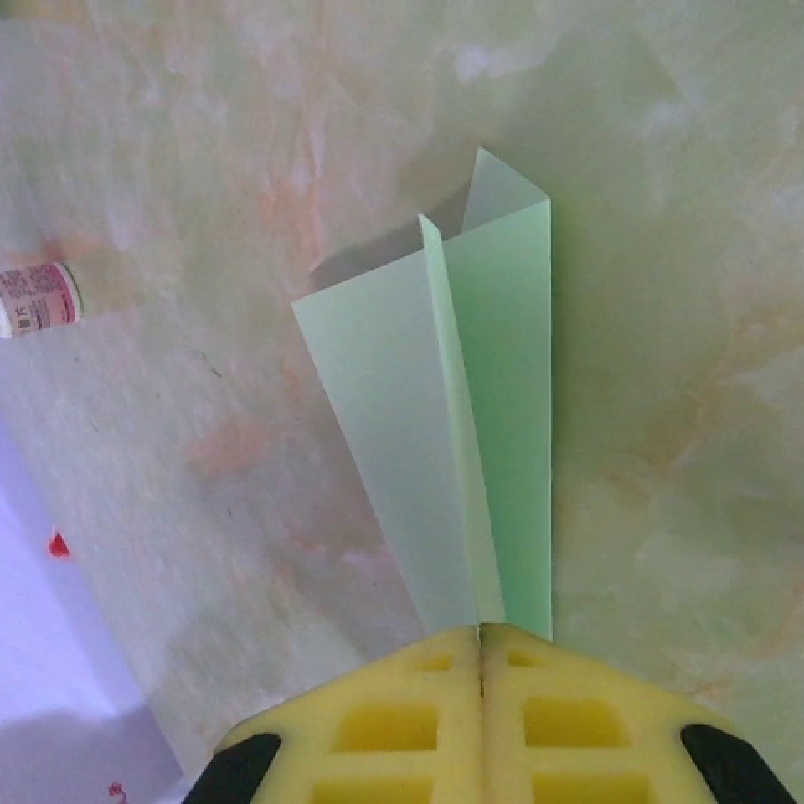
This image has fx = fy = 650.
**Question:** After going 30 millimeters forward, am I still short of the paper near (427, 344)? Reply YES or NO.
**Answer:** YES

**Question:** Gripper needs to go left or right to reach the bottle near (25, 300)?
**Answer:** left

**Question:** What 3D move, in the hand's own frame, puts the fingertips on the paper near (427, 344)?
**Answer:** 1.0 centimeters left, 2.6 centimeters up and 6.0 centimeters forward

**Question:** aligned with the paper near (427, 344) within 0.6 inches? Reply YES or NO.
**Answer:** NO

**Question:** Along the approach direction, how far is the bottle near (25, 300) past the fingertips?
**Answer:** 20.6 centimeters

